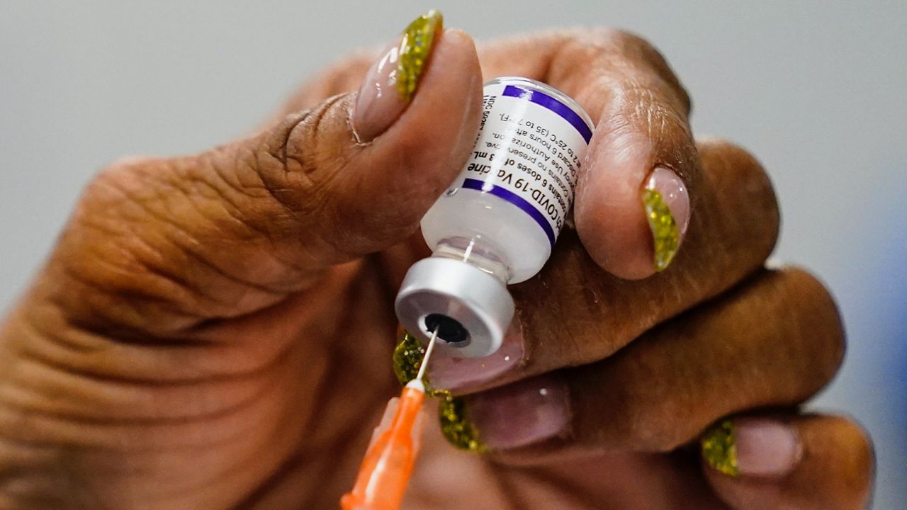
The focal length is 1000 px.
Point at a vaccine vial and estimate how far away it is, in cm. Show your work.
Location: (496, 218)
Edges: (439, 351), (553, 90)
Size in the image = sqrt((553 - 439)^2 + (351 - 90)^2) = 285 px
Actual size: about 3.5 cm
Depth = focal length * actual size / size in the image = 1000 * 3.5 / 285 = 12.3 cm
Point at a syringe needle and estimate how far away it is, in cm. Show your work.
Location: (391, 449)
Edges: (368, 509), (436, 329)
Size in the image = sqrt((436 - 368)^2 + (509 - 329)^2) = 192 px
Actual size: about 2.2 cm
Depth = focal length * actual size / size in the image = 1000 * 2.2 / 192 = 11.5 cm
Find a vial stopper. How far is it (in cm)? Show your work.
Location: (455, 307)
Edges: (402, 282), (506, 330)
Size in the image = sqrt((506 - 402)^2 + (330 - 282)^2) = 115 px
Actual size: about 1.4 cm
Depth = focal length * actual size / size in the image = 1000 * 1.4 / 115 = 12.2 cm
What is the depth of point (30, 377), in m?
0.15
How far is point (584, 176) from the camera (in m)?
0.13
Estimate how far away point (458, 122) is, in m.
0.12
